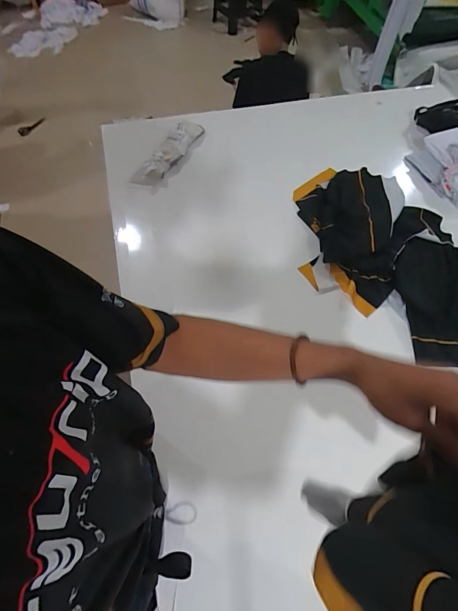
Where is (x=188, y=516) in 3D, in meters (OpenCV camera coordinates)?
(-0.067, 0.355, 0.589)

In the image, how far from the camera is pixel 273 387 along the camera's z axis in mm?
687

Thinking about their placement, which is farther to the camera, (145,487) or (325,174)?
(325,174)

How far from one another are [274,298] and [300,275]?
84mm

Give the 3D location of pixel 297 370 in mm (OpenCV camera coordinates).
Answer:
(75, 70, 374)

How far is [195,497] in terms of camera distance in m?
0.600

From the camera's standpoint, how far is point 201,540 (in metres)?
0.593

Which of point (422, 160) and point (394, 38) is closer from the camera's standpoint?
point (422, 160)

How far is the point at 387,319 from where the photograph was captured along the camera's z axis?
761 millimetres

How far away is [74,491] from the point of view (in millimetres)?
284

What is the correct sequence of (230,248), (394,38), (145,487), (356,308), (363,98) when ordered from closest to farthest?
1. (145,487)
2. (356,308)
3. (230,248)
4. (363,98)
5. (394,38)

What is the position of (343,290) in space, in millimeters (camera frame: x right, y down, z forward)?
(266, -35, 796)

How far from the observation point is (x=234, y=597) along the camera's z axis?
55.9 cm

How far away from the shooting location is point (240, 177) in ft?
3.120

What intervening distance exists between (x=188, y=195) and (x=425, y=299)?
0.651 metres

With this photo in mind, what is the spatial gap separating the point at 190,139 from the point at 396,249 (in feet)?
2.225

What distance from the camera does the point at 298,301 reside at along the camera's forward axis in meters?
0.810

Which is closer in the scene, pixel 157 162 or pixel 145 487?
pixel 145 487

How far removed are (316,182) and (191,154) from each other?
376 millimetres

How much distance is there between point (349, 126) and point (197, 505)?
1.201 meters

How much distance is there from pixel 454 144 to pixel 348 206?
1.248ft

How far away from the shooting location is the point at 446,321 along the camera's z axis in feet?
2.424

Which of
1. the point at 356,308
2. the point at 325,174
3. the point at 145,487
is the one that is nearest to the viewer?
the point at 145,487
